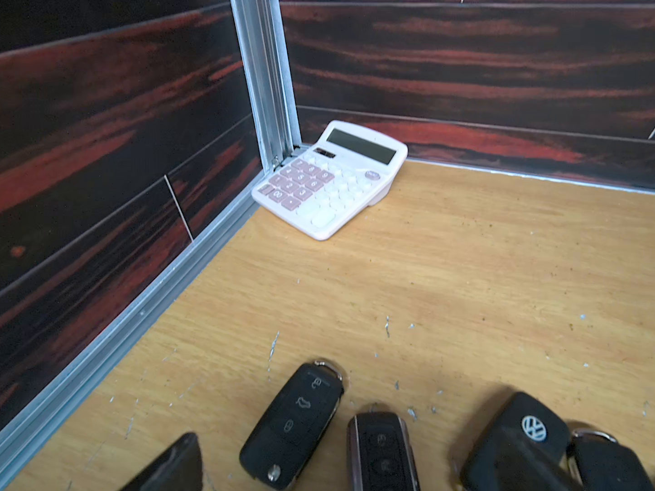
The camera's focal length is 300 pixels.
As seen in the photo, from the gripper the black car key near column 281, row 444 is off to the left.
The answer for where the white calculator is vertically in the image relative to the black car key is up.
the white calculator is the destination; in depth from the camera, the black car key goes farther
